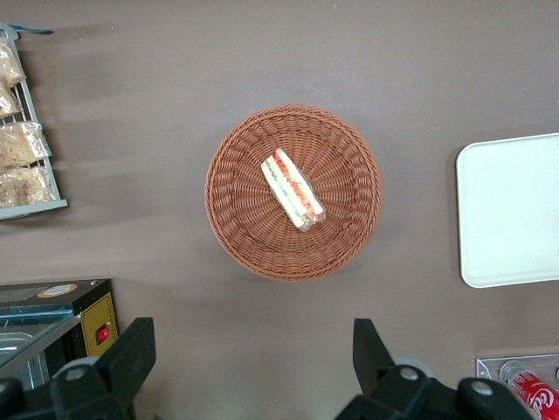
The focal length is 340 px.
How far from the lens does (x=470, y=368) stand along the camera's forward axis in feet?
2.16

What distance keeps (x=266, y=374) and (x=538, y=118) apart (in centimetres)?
68.7

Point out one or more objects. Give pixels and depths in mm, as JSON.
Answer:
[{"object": "basket", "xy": [236, 192], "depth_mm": 608}, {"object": "sandwich", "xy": [293, 190], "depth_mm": 519}]

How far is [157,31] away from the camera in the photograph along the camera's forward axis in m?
0.58

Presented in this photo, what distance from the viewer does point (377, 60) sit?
0.58 m

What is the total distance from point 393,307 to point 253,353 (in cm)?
28.7

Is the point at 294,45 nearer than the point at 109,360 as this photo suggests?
No

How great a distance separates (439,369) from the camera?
66.2cm

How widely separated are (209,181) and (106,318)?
0.32 m

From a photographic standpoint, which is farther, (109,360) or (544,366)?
(544,366)

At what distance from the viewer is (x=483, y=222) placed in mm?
612

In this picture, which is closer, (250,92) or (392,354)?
(250,92)

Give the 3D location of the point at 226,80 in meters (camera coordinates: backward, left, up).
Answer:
(-0.591, 0.097, 0.234)

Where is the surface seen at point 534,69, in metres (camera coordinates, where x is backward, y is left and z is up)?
(-0.574, -0.429, 0.246)

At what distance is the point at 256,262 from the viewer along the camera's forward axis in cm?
59.4

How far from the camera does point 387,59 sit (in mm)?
578

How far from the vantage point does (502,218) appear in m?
0.61

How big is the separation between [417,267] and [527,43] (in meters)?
0.42
